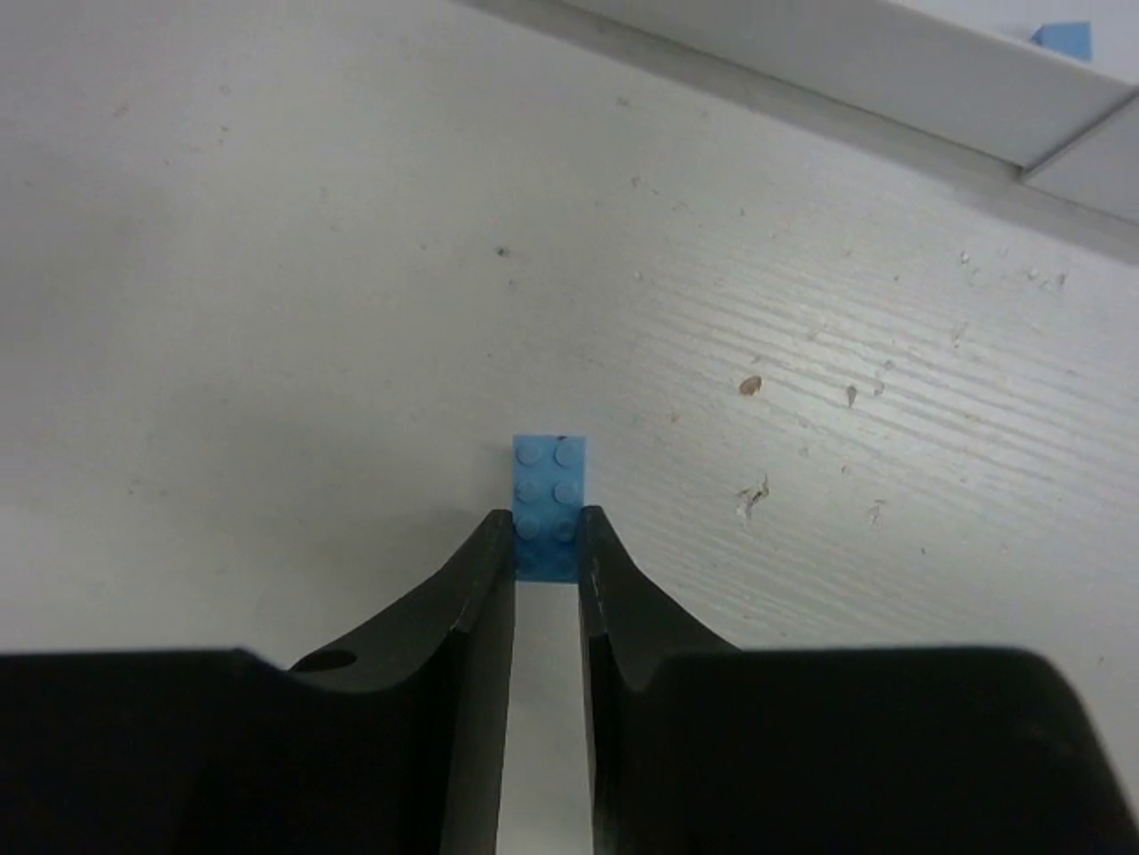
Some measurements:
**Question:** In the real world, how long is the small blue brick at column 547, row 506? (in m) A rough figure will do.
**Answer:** ~0.03 m

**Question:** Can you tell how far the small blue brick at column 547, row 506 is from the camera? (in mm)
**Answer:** ~147 mm

